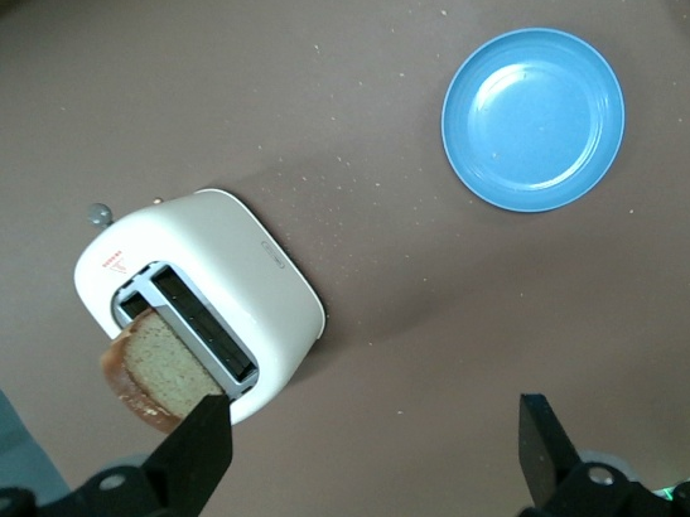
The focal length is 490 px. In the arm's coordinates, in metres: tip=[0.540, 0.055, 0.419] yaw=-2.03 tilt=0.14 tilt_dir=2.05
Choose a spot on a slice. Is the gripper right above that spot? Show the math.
Slice: at (149, 366)
Where the gripper would land: (427, 201)
Error right in the picture ≈ -0.227 m
Error up in the picture ≈ -0.105 m
Picture right, in the arm's axes = (cos(yaw), sin(yaw)) = (cos(-2.03), sin(-2.03)) = (-0.443, -0.896)
Picture up, in the arm's axes = (-sin(yaw), cos(yaw)) = (0.896, -0.443)
Move = error right × picture right + error up × picture up = -0.227 × (-0.443, -0.896) + (-0.105) × (0.896, -0.443) = (0.006, 0.250) m
Target = tip + move = (0.540, 0.055) + (0.006, 0.250) = (0.546, 0.305) m
Length of the move = √(0.006² + 0.250²) = 0.250 m
Lined up (within 0.02 m)? 0.250 ≥ 0.02, so no
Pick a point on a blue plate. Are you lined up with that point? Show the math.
Blue plate: at (534, 107)
Where the gripper would land: (427, 201)
Error right in the picture ≈ 0.120 m
Error up in the picture ≈ 0.107 m
Picture right, in the arm's axes = (cos(yaw), sin(yaw)) = (cos(-2.03), sin(-2.03)) = (-0.443, -0.896)
Picture up, in the arm's axes = (-sin(yaw), cos(yaw)) = (0.896, -0.443)
Move = error right × picture right + error up × picture up = 0.120 × (-0.443, -0.896) + 0.107 × (0.896, -0.443) = (0.043, -0.155) m
Target = tip + move = (0.540, 0.055) + (0.043, -0.155) = (0.583, -0.100) m
Length of the move = √(0.043² + (-0.155)²) = 0.161 m
Lined up (within 0.02 m)? 0.161 ≥ 0.02, so no
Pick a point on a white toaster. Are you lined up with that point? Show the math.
White toaster: at (192, 257)
Where the gripper would land: (427, 201)
Error right in the picture ≈ -0.207 m
Error up in the picture ≈ -0.024 m
Picture right, in the arm's axes = (cos(yaw), sin(yaw)) = (cos(-2.03), sin(-2.03)) = (-0.443, -0.896)
Picture up, in the arm's axes = (-sin(yaw), cos(yaw)) = (0.896, -0.443)
Move = error right × picture right + error up × picture up = -0.207 × (-0.443, -0.896) + (-0.024) × (0.896, -0.443) = (0.070, 0.196) m
Target = tip + move = (0.540, 0.055) + (0.070, 0.196) = (0.610, 0.251) m
Length of the move = √(0.070² + 0.196²) = 0.208 m
Lined up (within 0.02 m)? 0.208 ≥ 0.02, so no
